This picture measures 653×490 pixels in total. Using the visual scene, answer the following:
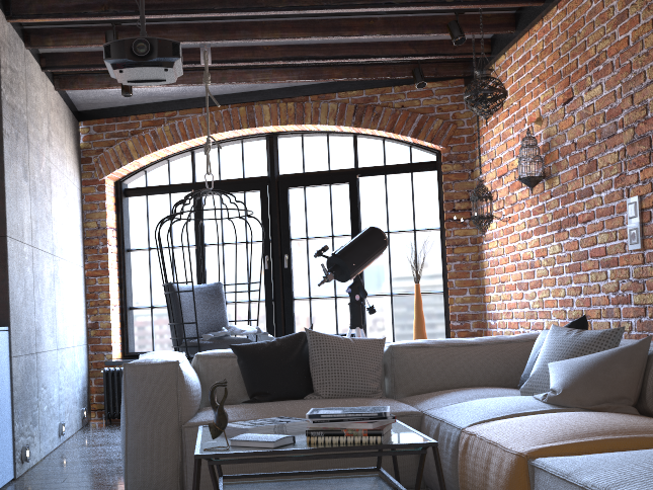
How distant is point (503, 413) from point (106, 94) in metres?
4.90

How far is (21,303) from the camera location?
5115 millimetres

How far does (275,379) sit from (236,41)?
2370mm

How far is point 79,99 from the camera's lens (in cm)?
746

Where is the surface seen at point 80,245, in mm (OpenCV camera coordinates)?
(-2100, 2, 7541)

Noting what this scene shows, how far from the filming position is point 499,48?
6344mm

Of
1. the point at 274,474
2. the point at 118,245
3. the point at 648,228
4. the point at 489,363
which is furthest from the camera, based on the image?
the point at 118,245

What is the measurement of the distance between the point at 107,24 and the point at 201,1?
0.79 metres

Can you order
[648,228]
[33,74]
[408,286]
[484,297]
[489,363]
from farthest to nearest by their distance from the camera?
[408,286], [484,297], [33,74], [489,363], [648,228]

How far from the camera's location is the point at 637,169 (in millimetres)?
4517

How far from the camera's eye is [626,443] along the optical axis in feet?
9.53

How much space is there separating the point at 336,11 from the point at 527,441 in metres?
3.20

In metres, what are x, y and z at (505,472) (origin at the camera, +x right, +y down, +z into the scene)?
(0.58, 0.73, 2.92)

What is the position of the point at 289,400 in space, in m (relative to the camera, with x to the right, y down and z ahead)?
(-0.19, 0.80, 4.58)

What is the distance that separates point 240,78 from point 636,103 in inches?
126

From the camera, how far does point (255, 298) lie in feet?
149

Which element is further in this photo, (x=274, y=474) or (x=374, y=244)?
(x=374, y=244)

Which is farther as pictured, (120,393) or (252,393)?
(120,393)

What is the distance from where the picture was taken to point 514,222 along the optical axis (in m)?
6.29

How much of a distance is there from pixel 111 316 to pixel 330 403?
3887mm

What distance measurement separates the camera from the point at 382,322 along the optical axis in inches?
1777

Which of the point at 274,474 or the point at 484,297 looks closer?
the point at 274,474

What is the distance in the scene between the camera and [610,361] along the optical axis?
3.67 meters
